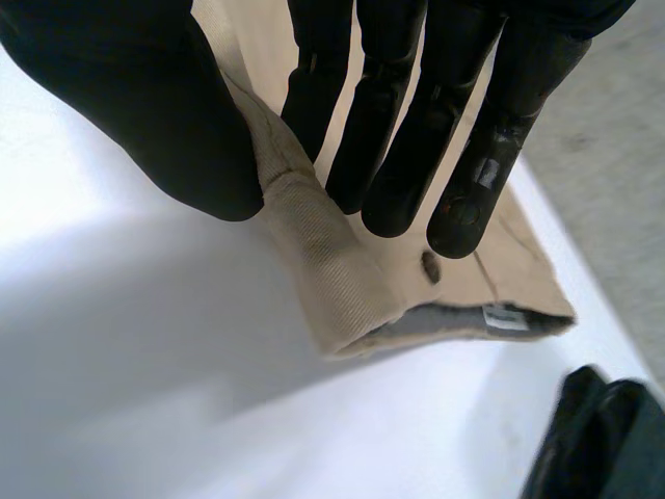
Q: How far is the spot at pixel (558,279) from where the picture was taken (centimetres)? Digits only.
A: 48.7
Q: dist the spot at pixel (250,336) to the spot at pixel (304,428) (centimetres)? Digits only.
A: 5.1
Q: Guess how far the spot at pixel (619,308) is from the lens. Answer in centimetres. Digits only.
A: 56.8
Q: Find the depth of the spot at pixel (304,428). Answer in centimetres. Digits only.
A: 19.6
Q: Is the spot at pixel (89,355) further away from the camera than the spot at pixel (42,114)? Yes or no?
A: No
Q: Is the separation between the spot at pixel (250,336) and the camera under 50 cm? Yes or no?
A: Yes
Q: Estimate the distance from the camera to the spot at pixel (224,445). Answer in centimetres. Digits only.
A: 17.1
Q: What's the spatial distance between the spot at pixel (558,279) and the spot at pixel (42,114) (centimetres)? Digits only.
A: 51.6
